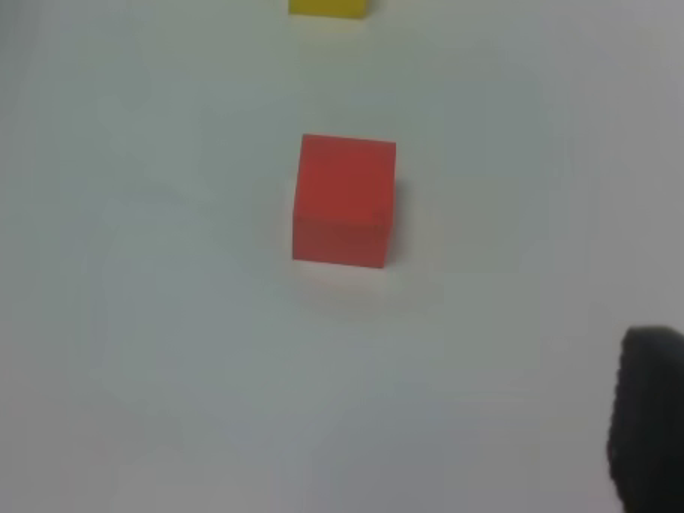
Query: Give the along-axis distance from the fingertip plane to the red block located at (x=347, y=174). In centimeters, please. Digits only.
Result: 24.4
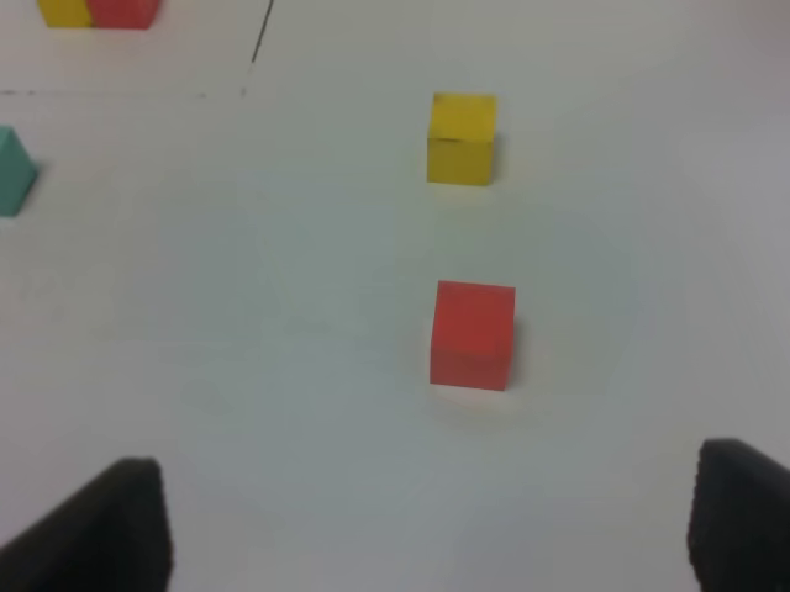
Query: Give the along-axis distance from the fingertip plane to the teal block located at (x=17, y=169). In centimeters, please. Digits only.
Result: 37.8
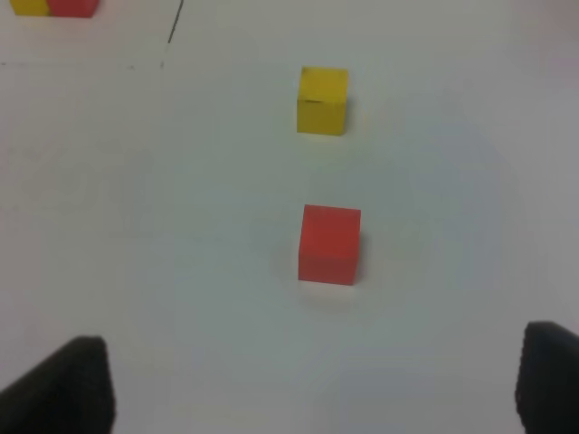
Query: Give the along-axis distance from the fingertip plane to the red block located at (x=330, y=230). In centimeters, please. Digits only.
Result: 24.4
